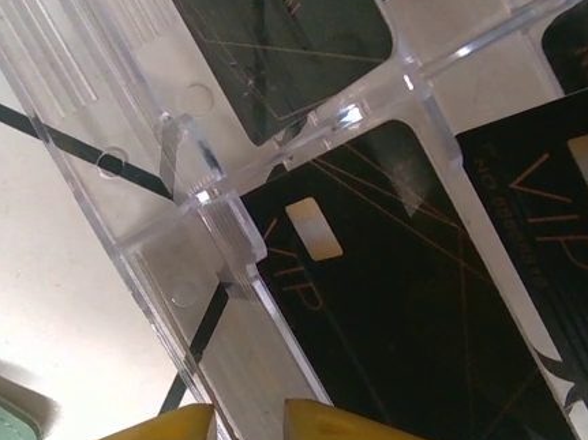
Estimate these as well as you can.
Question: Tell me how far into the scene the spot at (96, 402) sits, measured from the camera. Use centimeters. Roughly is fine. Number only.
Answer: 13

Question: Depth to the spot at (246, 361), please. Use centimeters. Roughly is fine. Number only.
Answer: 14

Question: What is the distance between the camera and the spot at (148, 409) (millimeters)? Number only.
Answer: 134

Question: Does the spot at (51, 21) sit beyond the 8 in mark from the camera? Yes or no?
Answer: No.

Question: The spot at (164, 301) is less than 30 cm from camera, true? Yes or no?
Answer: Yes.

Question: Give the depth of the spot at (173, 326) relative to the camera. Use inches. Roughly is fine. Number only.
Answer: 5

